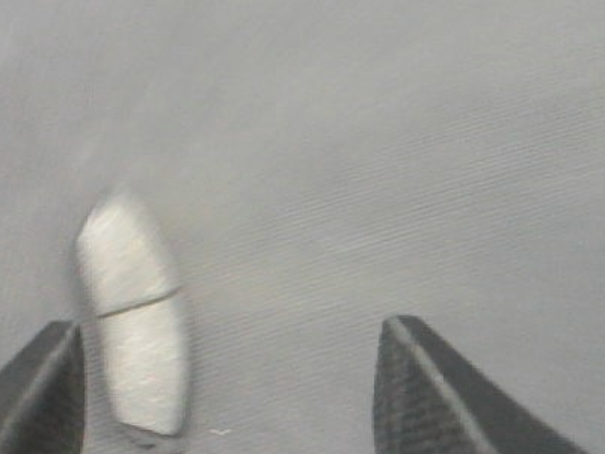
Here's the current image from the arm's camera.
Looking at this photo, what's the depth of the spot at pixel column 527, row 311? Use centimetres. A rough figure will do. 37
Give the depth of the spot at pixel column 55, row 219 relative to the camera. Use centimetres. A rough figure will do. 35
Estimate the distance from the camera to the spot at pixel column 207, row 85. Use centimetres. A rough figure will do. 38
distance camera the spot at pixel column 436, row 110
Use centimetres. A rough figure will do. 40
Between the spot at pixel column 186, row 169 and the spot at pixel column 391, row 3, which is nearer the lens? spot at pixel column 186, row 169
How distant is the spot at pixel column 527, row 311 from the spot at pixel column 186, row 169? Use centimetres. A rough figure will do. 18
